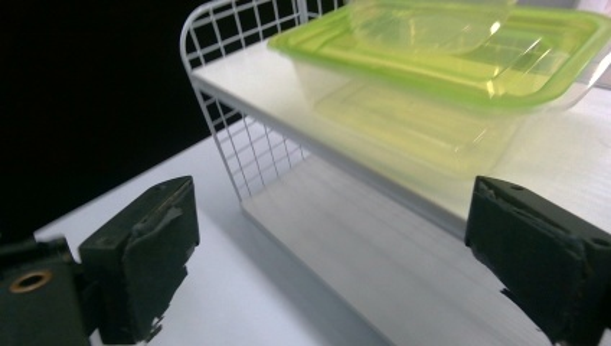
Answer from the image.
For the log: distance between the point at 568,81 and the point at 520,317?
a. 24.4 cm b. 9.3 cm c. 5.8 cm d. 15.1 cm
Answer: a.
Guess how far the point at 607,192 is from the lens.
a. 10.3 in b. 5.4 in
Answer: b.
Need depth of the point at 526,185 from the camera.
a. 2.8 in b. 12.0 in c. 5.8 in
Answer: c.
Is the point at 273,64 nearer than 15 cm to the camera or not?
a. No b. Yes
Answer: a.
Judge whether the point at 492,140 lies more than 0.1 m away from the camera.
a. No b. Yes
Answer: b.
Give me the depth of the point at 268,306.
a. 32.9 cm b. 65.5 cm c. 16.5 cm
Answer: a.
